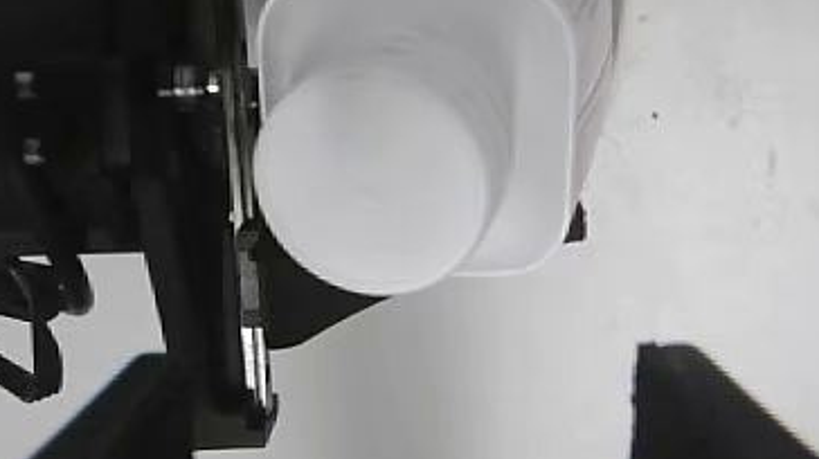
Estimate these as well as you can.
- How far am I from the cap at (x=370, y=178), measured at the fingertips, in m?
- My estimate: 0.055m.
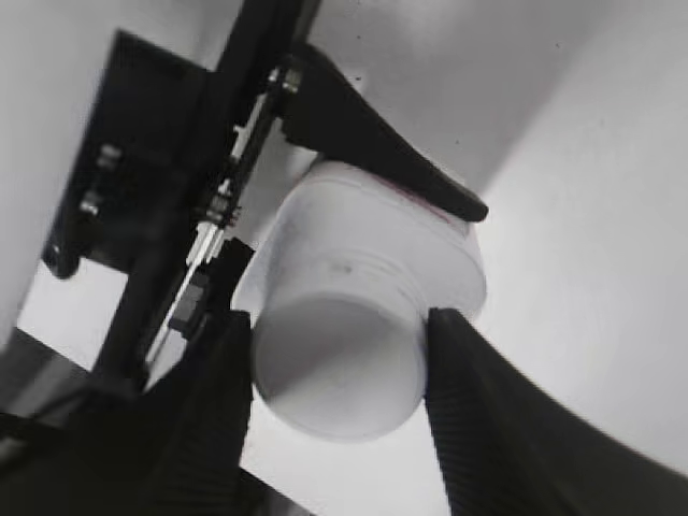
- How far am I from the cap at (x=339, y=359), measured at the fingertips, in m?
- My estimate: 0.012m.
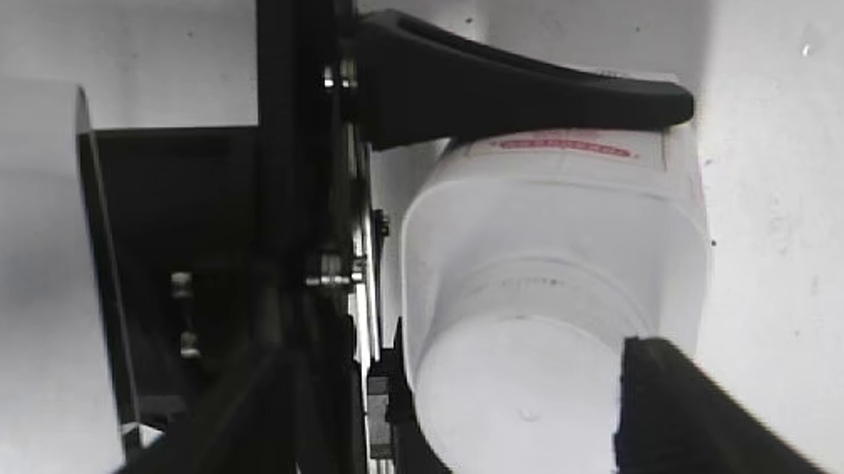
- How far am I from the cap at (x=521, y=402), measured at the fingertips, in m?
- My estimate: 0.011m.
